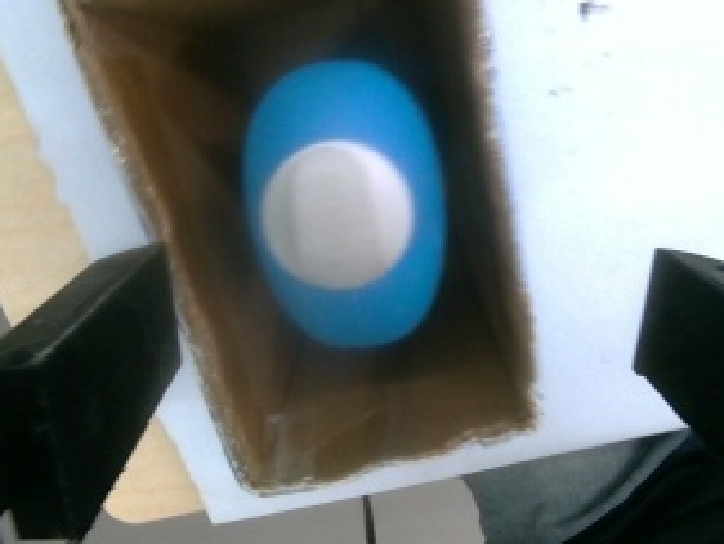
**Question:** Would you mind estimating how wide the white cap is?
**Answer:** approx. 3.4 cm

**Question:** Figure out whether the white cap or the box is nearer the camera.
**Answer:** the white cap

